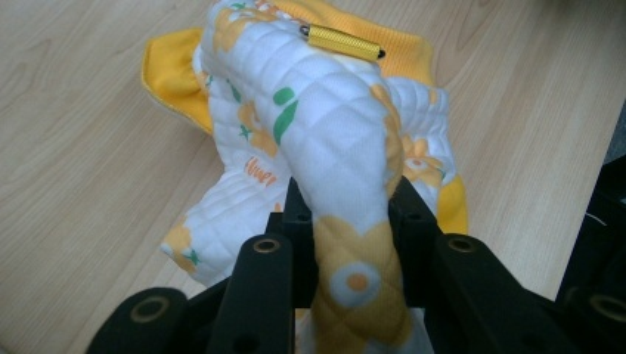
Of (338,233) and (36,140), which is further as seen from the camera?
(36,140)

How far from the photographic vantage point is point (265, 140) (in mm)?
121

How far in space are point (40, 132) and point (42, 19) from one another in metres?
0.093

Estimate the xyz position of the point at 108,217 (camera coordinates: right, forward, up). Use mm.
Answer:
(-137, 213, -27)

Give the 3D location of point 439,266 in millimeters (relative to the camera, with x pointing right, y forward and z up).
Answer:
(27, 69, -19)

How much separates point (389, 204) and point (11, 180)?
0.261 meters

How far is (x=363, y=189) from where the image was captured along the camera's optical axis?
0.248ft

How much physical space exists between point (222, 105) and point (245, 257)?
8.6 centimetres

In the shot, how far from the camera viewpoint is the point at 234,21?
0.096m

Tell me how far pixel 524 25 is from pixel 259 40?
0.268 metres

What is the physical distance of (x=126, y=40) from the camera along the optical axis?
24.3 centimetres

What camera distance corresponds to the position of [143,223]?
21.3 cm

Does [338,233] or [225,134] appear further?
[225,134]

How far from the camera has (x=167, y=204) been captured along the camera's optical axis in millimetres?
217

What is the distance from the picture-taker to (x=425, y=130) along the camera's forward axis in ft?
0.471

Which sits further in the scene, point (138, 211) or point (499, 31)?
point (499, 31)

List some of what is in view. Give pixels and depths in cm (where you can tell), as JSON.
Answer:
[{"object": "cloth", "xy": [347, 148], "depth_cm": 7.7}, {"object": "gold metal cylinder", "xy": [343, 42]}]

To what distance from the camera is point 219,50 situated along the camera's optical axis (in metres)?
0.102
